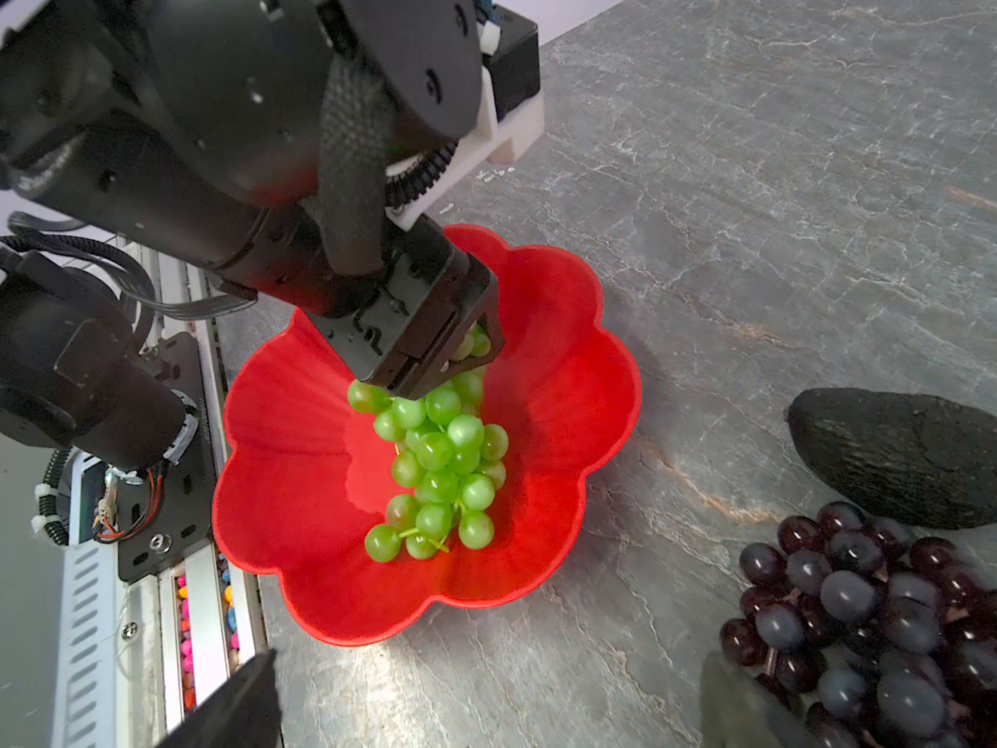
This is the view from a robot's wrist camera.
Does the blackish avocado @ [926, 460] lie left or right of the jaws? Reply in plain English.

In the photo, the blackish avocado @ [926, 460] is found to the right of the gripper.

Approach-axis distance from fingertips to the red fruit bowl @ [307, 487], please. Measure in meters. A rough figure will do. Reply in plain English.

In the gripper's forward direction, the gap from the tips to the red fruit bowl @ [307, 487] measures 0.19 m.

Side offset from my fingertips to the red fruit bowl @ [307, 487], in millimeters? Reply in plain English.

To be in line with the red fruit bowl @ [307, 487], the fingertips should slide 110 mm left.

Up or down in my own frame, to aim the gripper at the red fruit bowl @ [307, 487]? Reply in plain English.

In the gripper frame, the vertical direction toward the red fruit bowl @ [307, 487] is down.

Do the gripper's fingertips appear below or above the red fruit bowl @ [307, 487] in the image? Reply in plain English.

The gripper's fingertips appear below the red fruit bowl @ [307, 487] in the image.

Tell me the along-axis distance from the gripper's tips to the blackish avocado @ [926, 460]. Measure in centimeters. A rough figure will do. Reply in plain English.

The approach-axis offset between the TCP and the blackish avocado @ [926, 460] is 11 cm.

